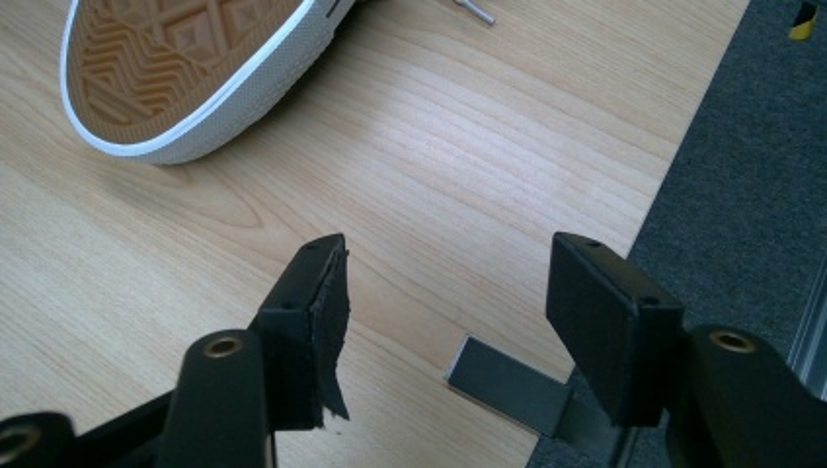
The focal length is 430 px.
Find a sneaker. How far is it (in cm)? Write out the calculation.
Pixel: (180, 67)
Opposite edges: (61, 81), (293, 81)
Size in pixels = 293 − 61 = 232 px
True size ≈ 9.2 cm
Depth = focal length × true size / size in pixels = 430 × 9.2 / 232 = 17.1 cm
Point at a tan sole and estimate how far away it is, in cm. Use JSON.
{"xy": [157, 53], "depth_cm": 15.8}
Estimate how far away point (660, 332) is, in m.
0.070
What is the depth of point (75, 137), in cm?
19.6
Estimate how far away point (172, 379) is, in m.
0.167
